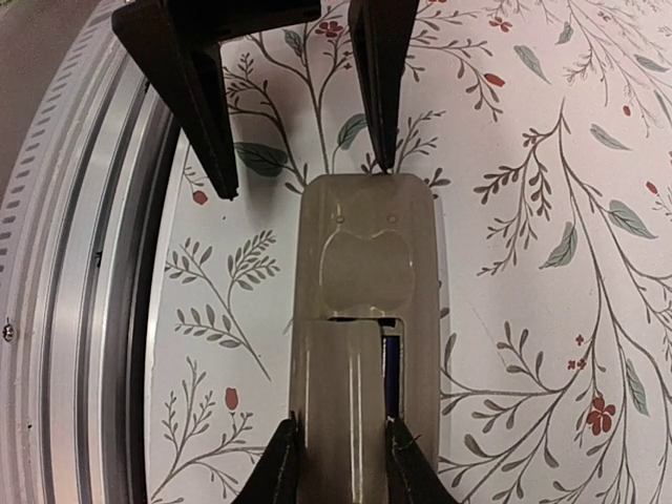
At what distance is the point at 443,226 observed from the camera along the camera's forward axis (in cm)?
13.7

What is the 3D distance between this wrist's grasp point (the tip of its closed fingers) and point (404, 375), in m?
0.025

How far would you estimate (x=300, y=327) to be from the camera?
0.105 metres

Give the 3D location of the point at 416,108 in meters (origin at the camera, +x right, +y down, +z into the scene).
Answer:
(0.037, -0.066, 0.156)

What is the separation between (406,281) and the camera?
109 mm

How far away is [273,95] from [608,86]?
0.628 ft

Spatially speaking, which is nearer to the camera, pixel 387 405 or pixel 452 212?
pixel 387 405

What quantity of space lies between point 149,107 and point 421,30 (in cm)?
16.1

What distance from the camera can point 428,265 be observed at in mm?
114

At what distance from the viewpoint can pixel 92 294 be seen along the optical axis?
14.4cm

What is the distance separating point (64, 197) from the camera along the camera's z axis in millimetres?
163

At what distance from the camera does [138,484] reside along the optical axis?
11.9 cm

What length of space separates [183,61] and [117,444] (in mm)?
158

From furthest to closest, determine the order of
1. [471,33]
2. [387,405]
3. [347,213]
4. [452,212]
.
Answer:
[471,33] > [452,212] > [347,213] > [387,405]

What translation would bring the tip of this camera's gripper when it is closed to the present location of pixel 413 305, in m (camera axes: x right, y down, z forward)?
(0.022, -0.035, 0.014)

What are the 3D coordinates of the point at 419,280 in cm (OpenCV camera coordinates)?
(2.6, 1.0, 11.0)

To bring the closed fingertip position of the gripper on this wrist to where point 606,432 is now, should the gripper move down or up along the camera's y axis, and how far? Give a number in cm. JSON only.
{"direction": "down", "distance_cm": 2.1}

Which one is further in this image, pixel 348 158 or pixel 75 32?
pixel 75 32

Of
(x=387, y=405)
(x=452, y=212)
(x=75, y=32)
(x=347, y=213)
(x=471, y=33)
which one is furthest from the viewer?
(x=75, y=32)

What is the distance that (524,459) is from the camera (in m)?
0.106

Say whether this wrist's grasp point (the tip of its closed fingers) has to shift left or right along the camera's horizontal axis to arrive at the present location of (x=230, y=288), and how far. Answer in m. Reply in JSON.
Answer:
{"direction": "left", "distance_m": 0.044}

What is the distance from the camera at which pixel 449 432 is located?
0.371 ft

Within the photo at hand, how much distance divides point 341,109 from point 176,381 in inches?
5.50

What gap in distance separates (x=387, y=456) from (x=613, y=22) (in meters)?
0.305

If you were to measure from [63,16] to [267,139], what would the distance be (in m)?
0.337

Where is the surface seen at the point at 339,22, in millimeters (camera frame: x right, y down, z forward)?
(1, -133, 181)
